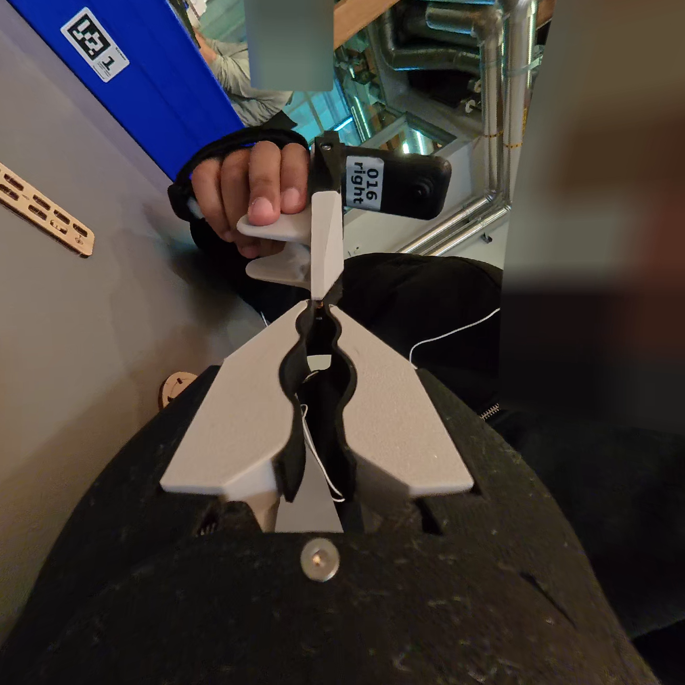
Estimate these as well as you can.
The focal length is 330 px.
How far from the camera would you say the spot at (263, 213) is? 17.3 cm.
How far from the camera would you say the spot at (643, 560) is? 24.4 cm.
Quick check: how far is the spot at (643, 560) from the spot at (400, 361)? 28.4 cm.
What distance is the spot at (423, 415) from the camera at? 8.2 cm.
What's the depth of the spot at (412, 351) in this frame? 36.4 cm.
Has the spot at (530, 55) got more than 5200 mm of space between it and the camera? No.
